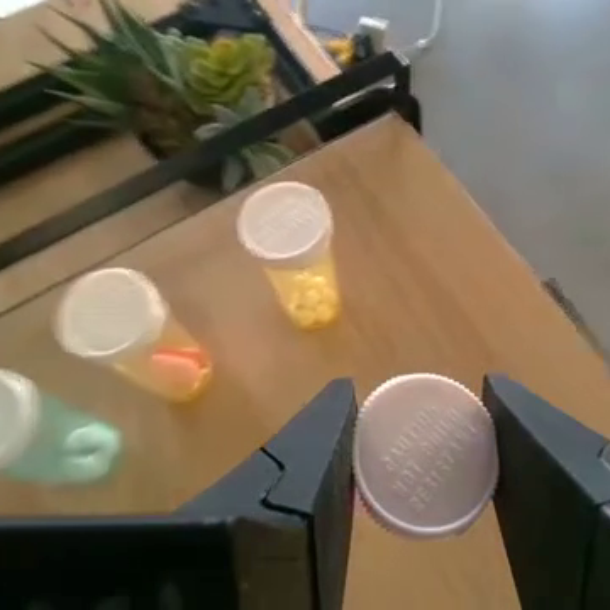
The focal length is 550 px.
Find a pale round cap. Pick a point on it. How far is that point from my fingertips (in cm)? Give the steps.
Where the fingertips would meet: pixel (423, 398), depth ~ 10.9 cm
Pale round cap: pixel (422, 456), depth ~ 9.3 cm
Ahead = object depth - fingertip depth = 9.3 - 10.9 = -1.6 cm
Right of the fingertips ~ -0.2 cm
Down from the fingertips ~ 0.7 cm
Total distance = sqrt(ahead**2 + right**2 + down**2) = sqrt((-1.6)**2 + (-0.2)**2 + 0.7**2) = 1.8 cm
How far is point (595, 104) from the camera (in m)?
1.50
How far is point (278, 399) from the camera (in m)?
0.20
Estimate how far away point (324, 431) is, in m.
0.08
